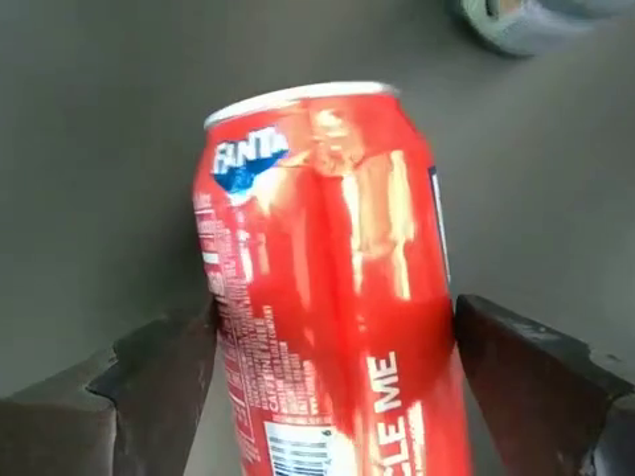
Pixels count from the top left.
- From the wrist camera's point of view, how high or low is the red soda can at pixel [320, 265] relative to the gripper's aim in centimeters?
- up 2.0 cm
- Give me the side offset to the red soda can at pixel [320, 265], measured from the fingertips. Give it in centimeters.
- left 0.5 cm
